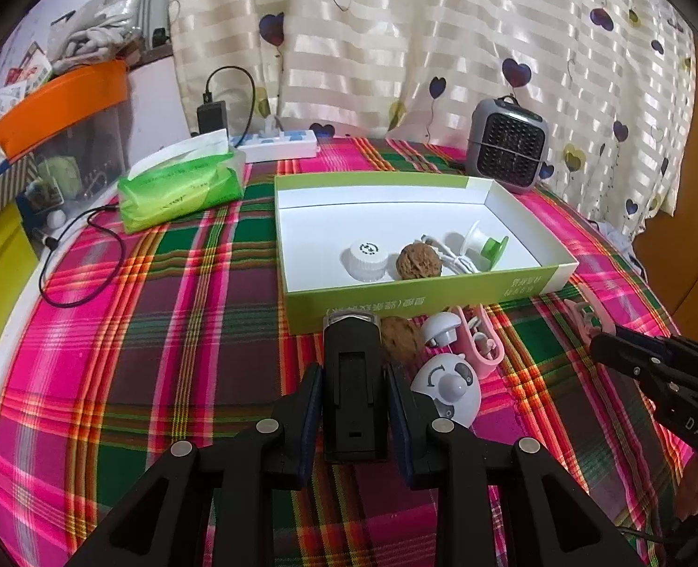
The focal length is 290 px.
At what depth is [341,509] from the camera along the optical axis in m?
0.10

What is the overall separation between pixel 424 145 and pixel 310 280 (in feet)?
1.43

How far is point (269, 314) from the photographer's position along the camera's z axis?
175mm

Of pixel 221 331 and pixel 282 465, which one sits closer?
pixel 282 465

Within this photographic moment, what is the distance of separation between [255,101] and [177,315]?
389 millimetres

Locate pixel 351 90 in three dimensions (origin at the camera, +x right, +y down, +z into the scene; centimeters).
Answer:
(0.2, -32.7, 40.7)

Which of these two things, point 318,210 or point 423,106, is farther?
point 423,106

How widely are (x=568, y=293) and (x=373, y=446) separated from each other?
0.24 metres

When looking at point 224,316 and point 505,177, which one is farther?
point 505,177

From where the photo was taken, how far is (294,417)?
0.08 m

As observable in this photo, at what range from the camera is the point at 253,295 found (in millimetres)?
185

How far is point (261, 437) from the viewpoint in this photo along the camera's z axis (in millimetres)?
72

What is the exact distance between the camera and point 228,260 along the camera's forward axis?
208mm

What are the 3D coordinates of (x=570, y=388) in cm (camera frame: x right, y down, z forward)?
(15.1, 6.9, 14.3)

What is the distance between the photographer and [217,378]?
13.9cm

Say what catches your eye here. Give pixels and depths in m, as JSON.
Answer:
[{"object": "walnut", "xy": [418, 265], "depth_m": 0.182}, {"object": "green-and-white box", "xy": [400, 302], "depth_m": 0.163}]

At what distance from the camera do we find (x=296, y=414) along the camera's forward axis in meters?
0.08

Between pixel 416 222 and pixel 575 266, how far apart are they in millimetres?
156
